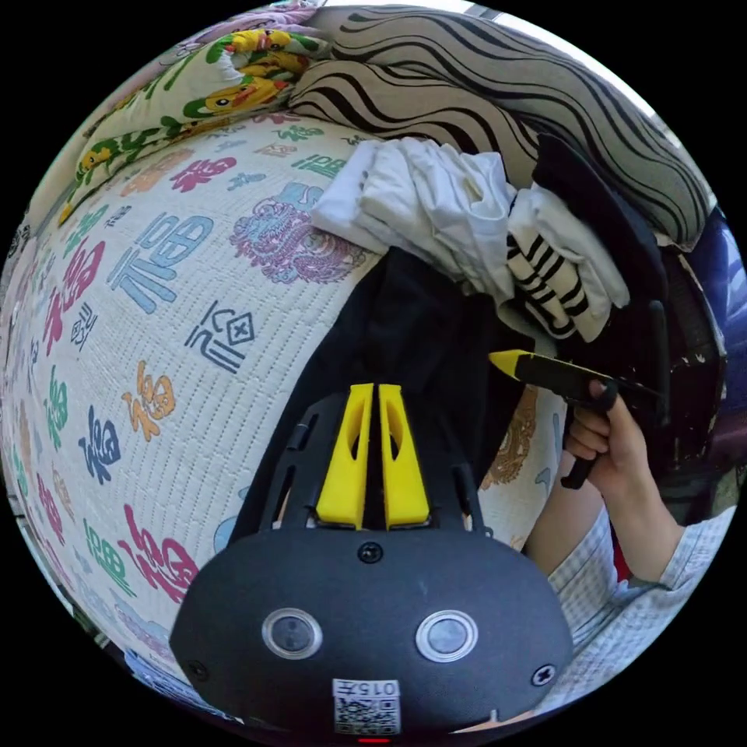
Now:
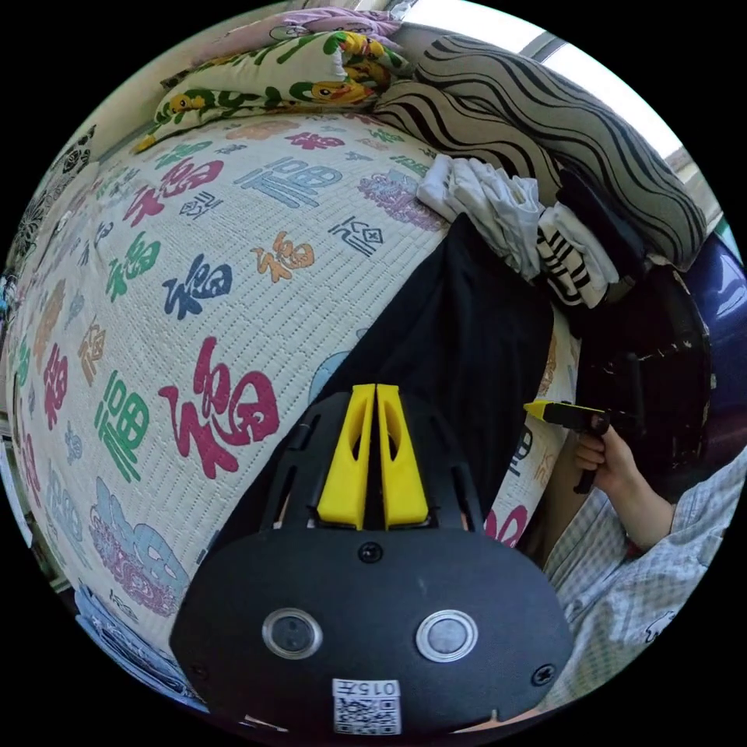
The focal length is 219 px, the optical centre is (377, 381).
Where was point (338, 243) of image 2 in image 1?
[198, 363]
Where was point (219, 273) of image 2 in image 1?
[108, 433]
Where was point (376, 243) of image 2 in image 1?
[244, 342]
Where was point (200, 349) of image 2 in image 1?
[125, 515]
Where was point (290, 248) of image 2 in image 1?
[151, 387]
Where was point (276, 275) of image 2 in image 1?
[147, 432]
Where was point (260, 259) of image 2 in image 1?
[131, 410]
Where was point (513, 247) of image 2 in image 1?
[470, 271]
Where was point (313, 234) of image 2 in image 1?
[170, 356]
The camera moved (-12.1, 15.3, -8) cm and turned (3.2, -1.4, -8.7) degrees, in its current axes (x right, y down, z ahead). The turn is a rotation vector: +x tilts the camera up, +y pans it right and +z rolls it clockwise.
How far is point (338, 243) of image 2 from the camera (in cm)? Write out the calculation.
Match in image 1: (198, 363)
Lens distortion: too large to triangulate
Depth ≈ 26.4 cm
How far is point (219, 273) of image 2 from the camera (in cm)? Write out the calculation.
Match in image 1: (108, 433)
Lens distortion: too large to triangulate
Depth ≈ 21.0 cm
